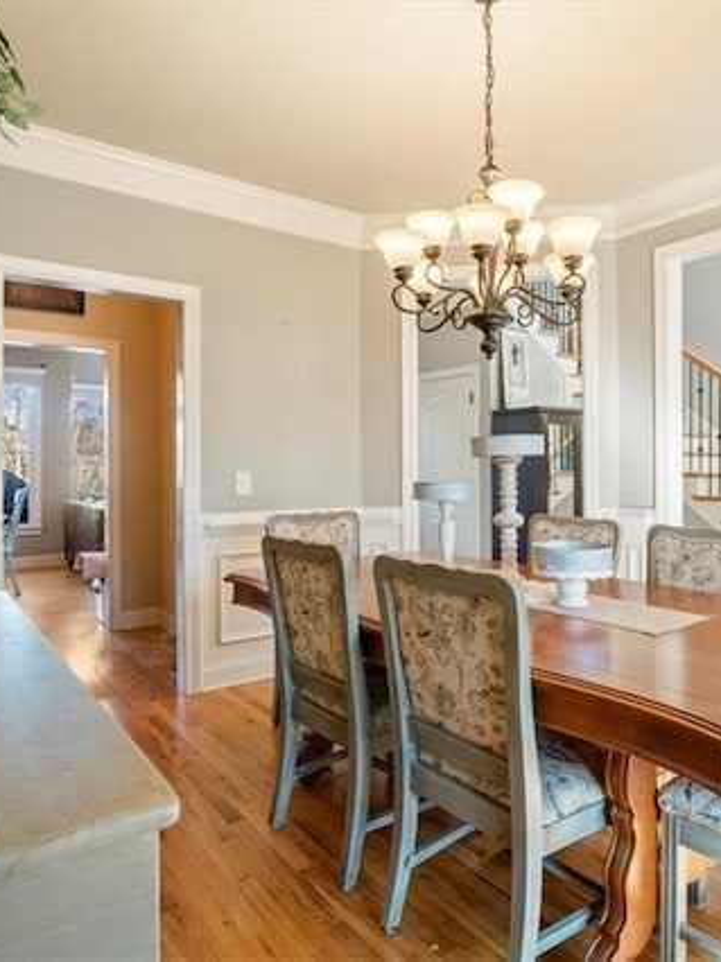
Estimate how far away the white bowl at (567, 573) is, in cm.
211.1
